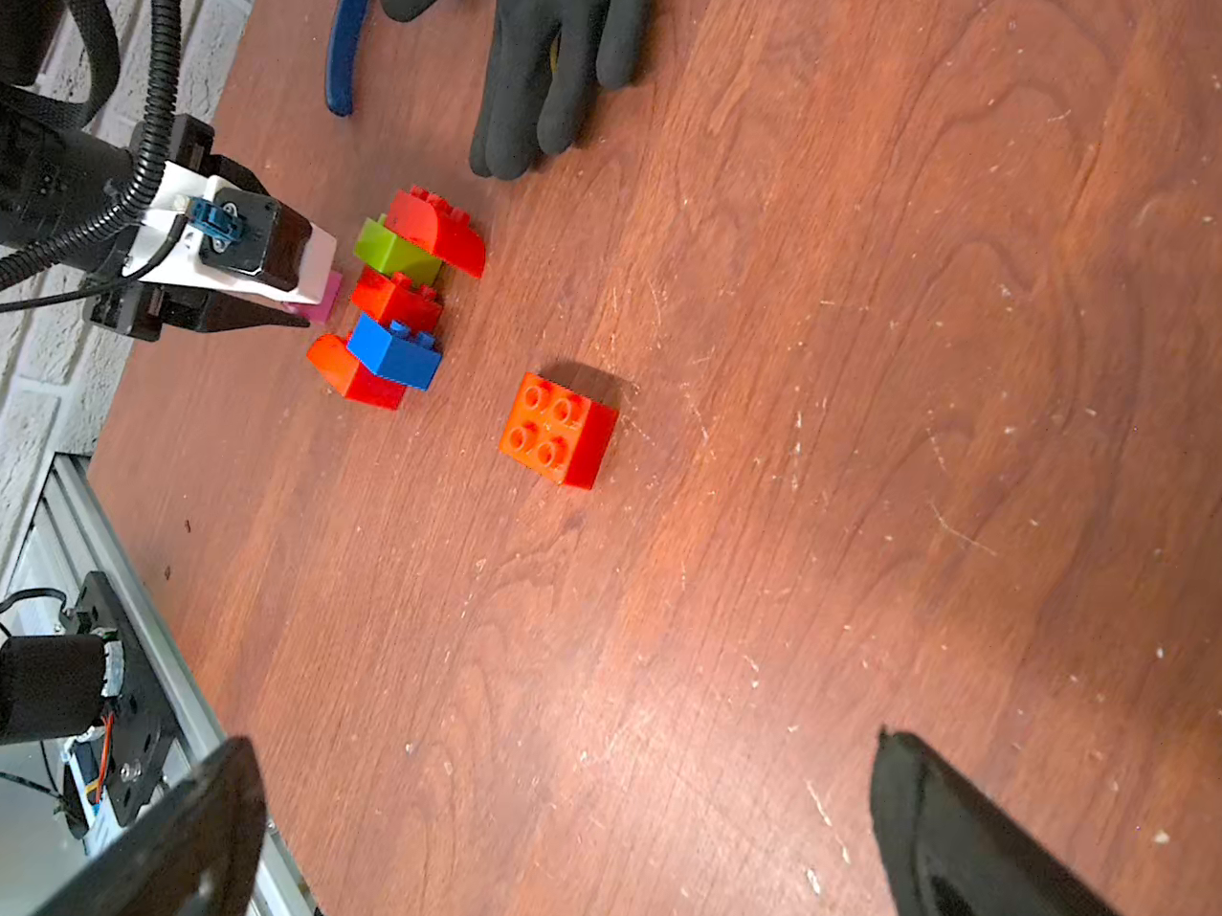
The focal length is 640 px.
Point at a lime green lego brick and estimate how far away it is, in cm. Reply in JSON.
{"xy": [385, 247], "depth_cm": 31.7}
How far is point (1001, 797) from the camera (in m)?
0.16
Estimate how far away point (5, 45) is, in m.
0.22
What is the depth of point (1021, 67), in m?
0.18
